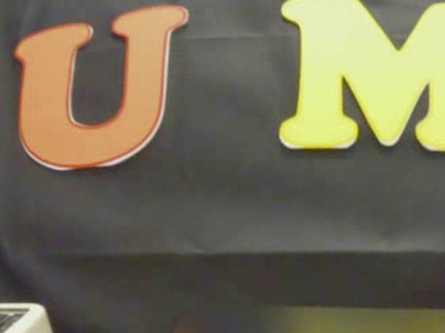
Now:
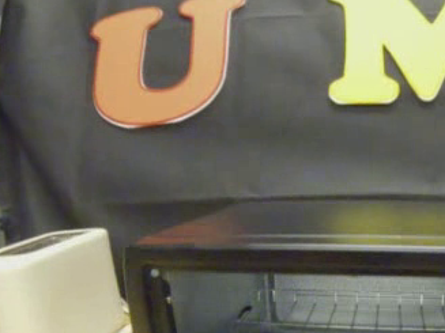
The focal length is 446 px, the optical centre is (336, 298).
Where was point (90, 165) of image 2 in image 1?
[21, 210]
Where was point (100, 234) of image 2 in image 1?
[39, 313]
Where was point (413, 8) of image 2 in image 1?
[378, 32]
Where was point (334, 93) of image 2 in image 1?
[285, 134]
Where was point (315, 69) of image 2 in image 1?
[264, 104]
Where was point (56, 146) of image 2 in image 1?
out of view
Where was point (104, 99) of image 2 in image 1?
[31, 136]
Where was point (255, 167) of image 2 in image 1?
[197, 219]
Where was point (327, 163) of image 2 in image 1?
[275, 216]
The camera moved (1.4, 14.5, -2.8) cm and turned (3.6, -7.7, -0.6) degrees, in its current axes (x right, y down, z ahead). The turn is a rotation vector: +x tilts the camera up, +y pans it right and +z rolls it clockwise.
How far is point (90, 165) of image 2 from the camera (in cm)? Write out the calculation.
Same point in image 1: (21, 210)
Lens distortion: too large to triangulate
Depth by eye: about 68.8 cm
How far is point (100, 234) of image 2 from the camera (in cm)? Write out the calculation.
Same point in image 1: (39, 313)
Lens distortion: too large to triangulate
Depth by eye: about 51.0 cm
